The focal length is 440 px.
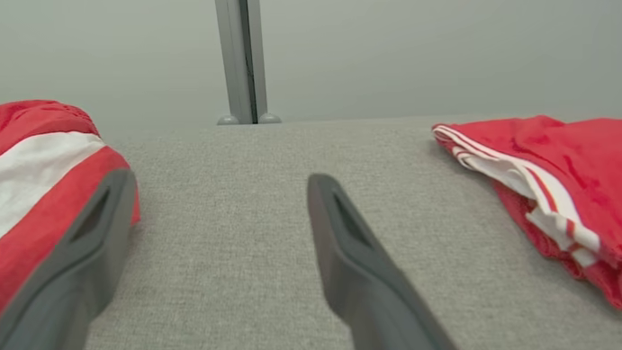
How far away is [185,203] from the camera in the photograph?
306 mm

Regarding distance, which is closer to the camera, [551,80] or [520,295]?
[520,295]

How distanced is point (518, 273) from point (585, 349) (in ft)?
0.16

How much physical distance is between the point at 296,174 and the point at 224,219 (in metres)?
0.08

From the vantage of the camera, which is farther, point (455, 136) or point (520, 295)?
point (455, 136)

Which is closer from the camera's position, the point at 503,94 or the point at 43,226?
the point at 43,226

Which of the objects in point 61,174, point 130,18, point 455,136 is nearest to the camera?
point 61,174

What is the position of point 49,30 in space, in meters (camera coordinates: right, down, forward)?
(-0.424, -0.239, 0.645)

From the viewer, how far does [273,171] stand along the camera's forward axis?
344mm

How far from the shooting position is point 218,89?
2.321 feet

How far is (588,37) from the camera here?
66.8cm

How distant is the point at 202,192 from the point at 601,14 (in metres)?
0.62

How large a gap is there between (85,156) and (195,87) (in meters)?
0.48

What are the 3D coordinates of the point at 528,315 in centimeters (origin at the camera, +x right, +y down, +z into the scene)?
(10.3, 6.7, 23.4)

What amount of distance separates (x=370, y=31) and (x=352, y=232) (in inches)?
24.13

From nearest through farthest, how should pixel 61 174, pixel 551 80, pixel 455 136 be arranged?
pixel 61 174 < pixel 455 136 < pixel 551 80

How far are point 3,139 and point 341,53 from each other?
525 mm

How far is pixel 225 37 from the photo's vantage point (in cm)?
66.4

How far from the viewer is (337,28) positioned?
0.66 meters

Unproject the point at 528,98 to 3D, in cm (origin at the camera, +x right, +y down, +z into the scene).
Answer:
(32.0, -11.6, 71.8)

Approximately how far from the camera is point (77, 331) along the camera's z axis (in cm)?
6.8

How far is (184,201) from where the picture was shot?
30.7 cm

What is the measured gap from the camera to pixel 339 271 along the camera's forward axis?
3.37 inches
